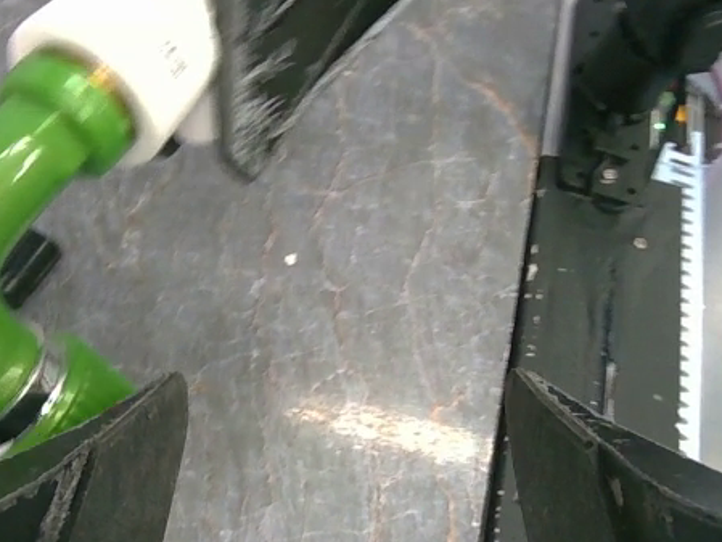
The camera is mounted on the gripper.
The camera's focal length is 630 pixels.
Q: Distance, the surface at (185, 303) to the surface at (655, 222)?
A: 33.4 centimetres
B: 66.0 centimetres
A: A
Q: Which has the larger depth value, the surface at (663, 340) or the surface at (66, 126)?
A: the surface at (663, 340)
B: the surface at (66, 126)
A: A
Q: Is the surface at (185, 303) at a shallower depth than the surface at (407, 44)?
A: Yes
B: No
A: A
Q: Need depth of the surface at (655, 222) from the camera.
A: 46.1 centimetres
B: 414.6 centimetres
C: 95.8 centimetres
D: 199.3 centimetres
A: A
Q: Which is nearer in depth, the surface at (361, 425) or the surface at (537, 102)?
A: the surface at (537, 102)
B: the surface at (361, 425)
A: B
